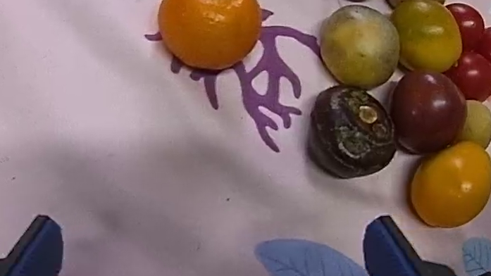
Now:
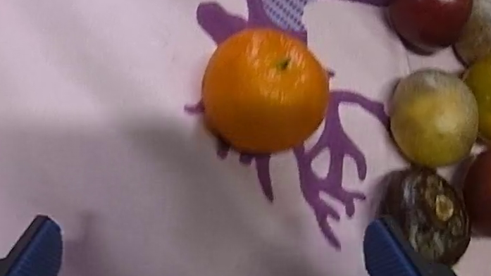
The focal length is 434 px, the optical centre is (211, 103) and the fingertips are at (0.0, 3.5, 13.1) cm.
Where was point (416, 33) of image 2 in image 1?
out of view
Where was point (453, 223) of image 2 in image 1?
[377, 128]
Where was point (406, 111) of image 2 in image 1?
[331, 37]
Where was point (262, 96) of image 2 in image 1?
[202, 16]
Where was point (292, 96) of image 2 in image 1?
[227, 16]
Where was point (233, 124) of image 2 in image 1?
[181, 43]
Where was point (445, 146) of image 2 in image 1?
[366, 64]
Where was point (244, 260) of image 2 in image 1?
[195, 158]
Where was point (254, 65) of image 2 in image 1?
out of view
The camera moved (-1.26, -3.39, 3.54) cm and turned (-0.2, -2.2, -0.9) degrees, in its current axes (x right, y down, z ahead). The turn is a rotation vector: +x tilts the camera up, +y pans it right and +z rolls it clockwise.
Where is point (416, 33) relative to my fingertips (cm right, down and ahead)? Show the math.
In image 1: out of view, so can't triangulate
Depth by eye ≈ 17.8 cm
Right of the camera ≈ 9.2 cm
Down from the camera ≈ -3.2 cm
Offset = (right, down, depth) - fingertips = (9.2, -3.2, 17.8) - (0.0, 3.5, 13.1) = (9.2, -6.7, 4.7) cm
Would the fingertips close on that exact spot? no
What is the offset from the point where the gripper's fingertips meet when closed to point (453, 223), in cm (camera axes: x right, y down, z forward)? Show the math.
In image 1: (377, 128)
Lens distortion: too large to triangulate
Depth by eye ≈ 14.2 cm
Right of the camera ≈ 9.2 cm
Down from the camera ≈ 4.6 cm
Offset = (right, down, depth) - fingertips = (9.2, 4.6, 14.2) - (0.0, 3.5, 13.1) = (9.2, 1.1, 1.1) cm
Would the fingertips close on that exact spot? no
